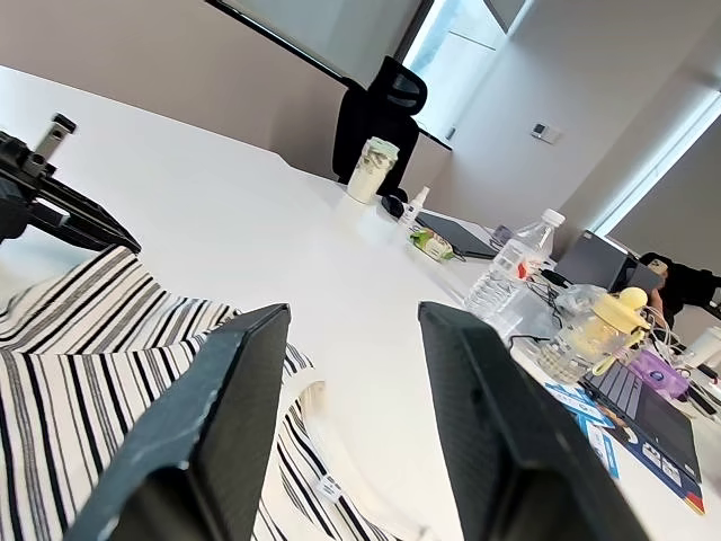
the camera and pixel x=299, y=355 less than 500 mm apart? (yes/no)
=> yes
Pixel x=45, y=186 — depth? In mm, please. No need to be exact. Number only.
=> 232
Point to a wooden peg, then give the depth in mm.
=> wooden peg not found
